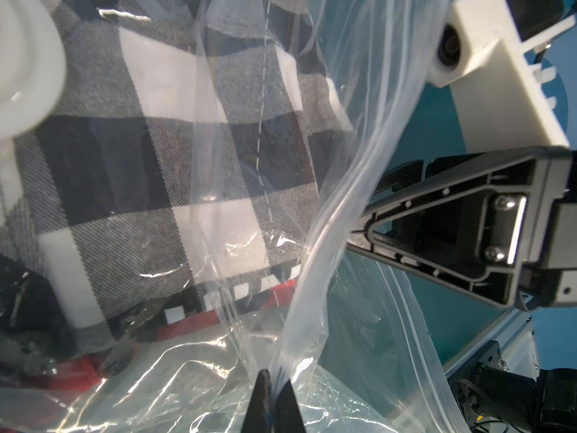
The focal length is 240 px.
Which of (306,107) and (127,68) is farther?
(306,107)

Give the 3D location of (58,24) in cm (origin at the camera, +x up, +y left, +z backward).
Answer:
(7.1, 9.1, -9.0)

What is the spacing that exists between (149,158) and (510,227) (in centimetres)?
15.6

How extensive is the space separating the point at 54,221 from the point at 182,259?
0.159 feet

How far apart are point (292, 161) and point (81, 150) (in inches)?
3.70

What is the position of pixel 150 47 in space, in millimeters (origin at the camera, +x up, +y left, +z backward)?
(71, 62, -105)

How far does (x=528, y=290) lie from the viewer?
0.109 metres

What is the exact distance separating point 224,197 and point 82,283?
6.4 cm

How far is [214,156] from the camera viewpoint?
11.6cm

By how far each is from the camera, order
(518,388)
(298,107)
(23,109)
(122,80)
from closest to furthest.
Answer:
(23,109), (122,80), (298,107), (518,388)

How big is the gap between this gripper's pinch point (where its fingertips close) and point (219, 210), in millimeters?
64

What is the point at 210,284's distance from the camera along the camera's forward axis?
4.67 inches

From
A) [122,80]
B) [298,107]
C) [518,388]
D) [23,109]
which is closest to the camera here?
[23,109]

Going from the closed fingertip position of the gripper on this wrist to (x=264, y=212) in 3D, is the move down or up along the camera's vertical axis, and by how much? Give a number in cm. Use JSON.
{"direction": "up", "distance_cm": 5.3}

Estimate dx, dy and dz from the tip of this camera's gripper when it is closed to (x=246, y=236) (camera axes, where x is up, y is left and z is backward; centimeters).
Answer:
(4.2, 1.6, -2.8)

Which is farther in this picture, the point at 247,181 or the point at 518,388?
the point at 518,388

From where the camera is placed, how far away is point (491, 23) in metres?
0.101

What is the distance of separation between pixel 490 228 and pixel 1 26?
0.200m

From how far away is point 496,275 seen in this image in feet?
0.372

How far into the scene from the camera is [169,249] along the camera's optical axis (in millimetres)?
108

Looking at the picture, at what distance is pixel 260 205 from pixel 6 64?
0.342ft

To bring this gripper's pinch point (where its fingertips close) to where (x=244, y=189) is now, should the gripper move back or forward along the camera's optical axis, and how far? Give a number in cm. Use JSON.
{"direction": "forward", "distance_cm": 2.7}

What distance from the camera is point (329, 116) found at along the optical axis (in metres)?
0.148

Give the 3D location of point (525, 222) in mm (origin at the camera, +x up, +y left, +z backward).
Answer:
(-2, -94, -103)

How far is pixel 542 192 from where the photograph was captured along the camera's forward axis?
102mm

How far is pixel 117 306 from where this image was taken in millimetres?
95

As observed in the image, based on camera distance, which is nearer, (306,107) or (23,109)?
(23,109)
